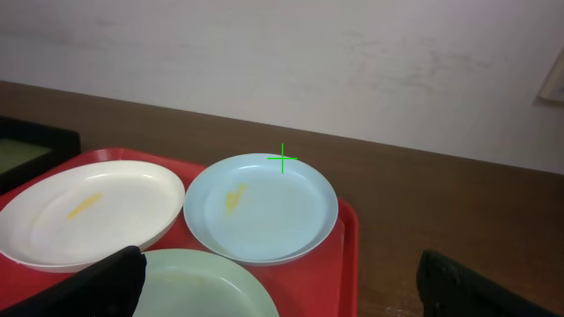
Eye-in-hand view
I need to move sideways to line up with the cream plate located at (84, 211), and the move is 23.4 cm to the left.
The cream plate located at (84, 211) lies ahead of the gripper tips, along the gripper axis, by 20.7 cm.
